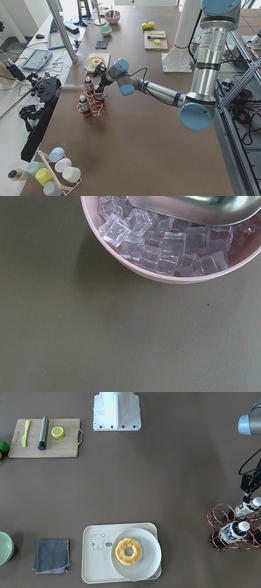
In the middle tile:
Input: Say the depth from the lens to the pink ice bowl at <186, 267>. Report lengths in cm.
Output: 33.9 centimeters
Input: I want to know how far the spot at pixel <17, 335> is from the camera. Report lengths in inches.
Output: 15.1 inches
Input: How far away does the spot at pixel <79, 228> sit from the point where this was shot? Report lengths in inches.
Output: 16.3 inches
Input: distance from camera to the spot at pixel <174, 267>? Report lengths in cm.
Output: 34.3 centimeters
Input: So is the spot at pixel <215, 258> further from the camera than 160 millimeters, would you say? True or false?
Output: true
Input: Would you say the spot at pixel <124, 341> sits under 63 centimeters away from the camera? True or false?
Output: true
